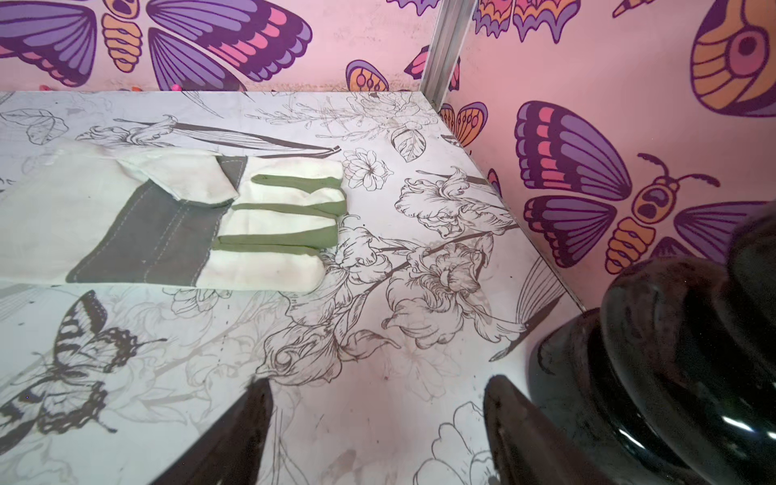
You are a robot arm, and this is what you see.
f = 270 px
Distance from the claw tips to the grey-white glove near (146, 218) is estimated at 229 mm.
